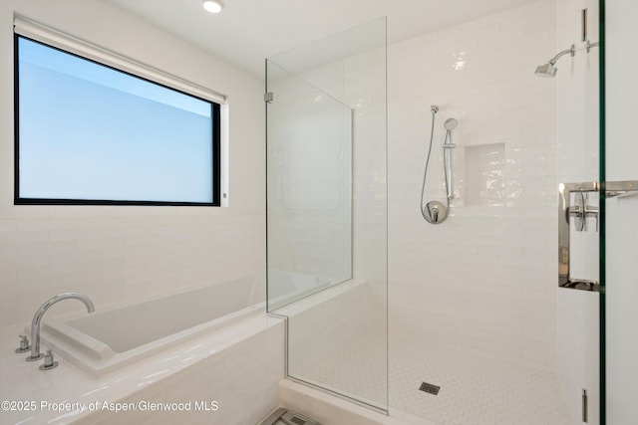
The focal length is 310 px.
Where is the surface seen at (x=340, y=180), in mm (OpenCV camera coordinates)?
(143, -212, 2033)

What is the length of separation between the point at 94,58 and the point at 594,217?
3009mm

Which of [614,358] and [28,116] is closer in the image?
[614,358]

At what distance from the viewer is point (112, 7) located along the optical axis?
7.06 ft

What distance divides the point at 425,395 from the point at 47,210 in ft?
8.47

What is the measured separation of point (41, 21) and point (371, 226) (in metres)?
2.35

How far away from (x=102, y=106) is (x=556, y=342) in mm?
3699

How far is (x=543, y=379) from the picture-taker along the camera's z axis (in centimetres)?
204

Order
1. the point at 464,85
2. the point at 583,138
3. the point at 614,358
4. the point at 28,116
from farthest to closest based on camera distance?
the point at 464,85 > the point at 28,116 > the point at 583,138 > the point at 614,358

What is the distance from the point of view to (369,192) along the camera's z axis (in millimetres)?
1888

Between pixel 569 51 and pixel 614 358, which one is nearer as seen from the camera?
pixel 614 358

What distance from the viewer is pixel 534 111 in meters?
2.19

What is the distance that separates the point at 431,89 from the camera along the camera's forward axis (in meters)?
2.59

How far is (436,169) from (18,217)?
113 inches

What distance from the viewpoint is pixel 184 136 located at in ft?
9.57

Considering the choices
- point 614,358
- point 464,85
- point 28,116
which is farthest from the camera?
point 464,85

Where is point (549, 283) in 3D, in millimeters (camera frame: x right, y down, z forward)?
(1628, 499, 2156)

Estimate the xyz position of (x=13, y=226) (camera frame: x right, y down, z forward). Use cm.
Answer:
(-176, 8, 176)

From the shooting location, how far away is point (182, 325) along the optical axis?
2.49 meters

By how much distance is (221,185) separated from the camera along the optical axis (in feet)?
10.2

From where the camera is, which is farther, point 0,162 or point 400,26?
point 400,26

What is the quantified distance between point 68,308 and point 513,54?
11.7 ft

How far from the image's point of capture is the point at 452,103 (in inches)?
98.2
